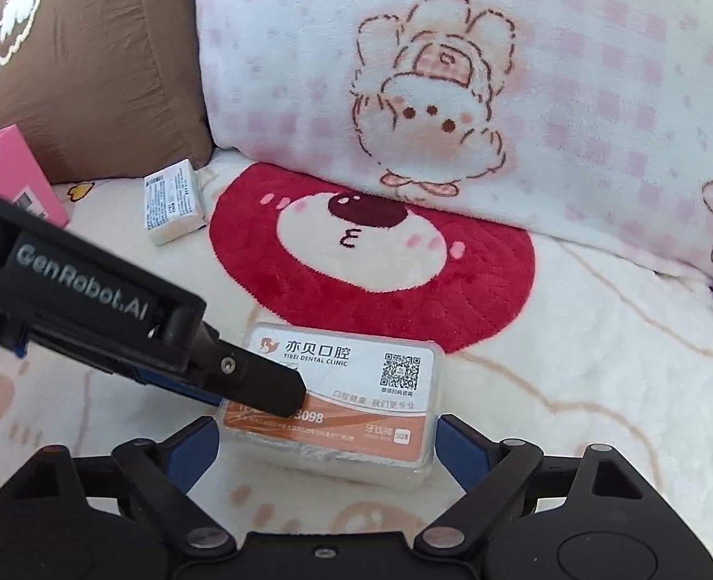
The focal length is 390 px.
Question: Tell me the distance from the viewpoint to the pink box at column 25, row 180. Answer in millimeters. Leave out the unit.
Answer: 229

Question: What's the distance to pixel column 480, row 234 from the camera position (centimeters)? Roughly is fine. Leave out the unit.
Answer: 23

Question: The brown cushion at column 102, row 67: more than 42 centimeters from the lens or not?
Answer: no

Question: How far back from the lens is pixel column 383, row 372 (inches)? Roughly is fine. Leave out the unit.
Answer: 5

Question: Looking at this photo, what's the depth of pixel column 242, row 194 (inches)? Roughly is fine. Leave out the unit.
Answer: 11

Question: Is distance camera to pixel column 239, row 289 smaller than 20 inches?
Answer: yes

